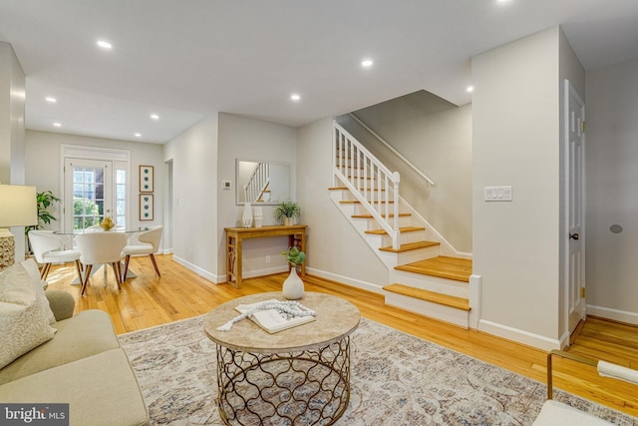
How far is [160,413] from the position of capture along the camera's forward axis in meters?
1.58

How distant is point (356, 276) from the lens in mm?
4039

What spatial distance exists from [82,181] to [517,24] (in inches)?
286

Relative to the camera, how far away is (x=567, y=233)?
2.31 meters

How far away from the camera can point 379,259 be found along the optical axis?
3756mm

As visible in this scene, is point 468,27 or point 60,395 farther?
point 468,27

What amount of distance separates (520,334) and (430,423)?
136 cm

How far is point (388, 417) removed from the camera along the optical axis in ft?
5.07

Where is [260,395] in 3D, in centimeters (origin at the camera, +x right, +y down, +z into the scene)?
(-33, 102, 165)

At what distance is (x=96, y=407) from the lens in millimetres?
968

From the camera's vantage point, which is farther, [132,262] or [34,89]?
[132,262]

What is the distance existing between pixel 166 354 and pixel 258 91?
280 cm

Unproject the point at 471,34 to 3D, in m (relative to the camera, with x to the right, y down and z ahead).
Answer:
(1.18, -1.38, 2.27)

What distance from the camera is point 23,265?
60.5 inches

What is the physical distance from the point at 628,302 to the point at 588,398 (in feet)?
5.56

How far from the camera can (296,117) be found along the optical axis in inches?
175

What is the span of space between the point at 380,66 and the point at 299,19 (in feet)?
3.30

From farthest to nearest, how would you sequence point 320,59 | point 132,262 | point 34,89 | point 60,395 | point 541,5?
point 132,262 → point 34,89 → point 320,59 → point 541,5 → point 60,395

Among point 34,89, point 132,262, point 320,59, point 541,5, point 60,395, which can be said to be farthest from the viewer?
point 132,262

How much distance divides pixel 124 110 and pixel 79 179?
2608 mm

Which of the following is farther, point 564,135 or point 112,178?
point 112,178

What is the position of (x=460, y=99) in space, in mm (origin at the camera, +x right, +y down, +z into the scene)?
(1754, -1413, 3648)

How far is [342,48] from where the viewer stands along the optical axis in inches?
97.5
